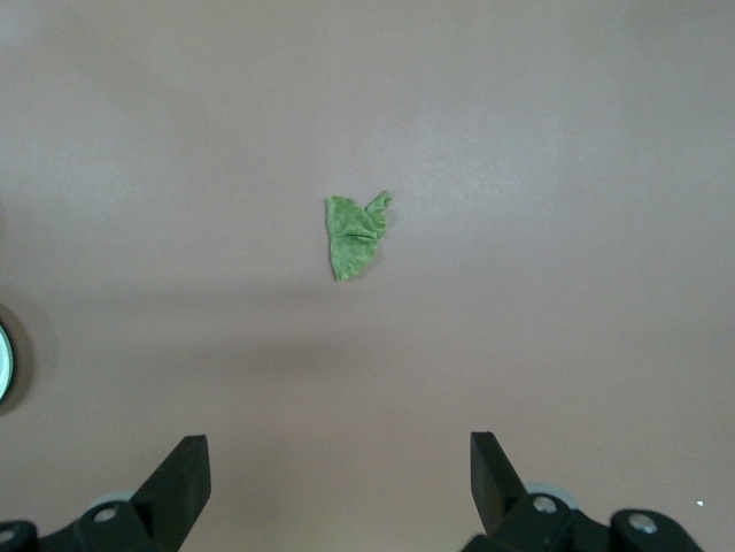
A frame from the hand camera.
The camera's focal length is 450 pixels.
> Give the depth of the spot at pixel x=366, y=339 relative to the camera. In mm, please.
636 mm
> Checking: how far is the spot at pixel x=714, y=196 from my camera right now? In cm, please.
59.7 cm
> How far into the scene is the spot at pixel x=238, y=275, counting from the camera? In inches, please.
24.7 in
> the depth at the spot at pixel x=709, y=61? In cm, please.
57.6 cm
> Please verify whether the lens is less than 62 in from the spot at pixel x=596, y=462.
yes
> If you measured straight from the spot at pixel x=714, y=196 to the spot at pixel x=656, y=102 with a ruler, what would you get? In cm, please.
15.0 cm
